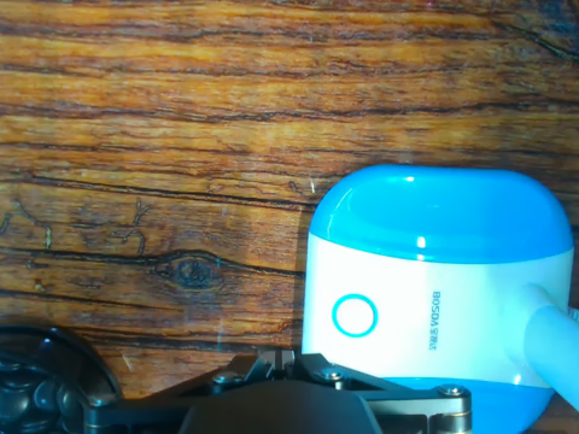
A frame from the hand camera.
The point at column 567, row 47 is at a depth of 32.3 cm.
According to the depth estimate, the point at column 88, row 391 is 31.1 cm from the camera.
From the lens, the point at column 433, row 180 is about 31.1 cm away.
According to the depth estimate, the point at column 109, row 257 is 33.7 cm from the camera.
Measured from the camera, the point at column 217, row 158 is 32.9 cm away.
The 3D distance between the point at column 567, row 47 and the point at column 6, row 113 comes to 33.4 cm.
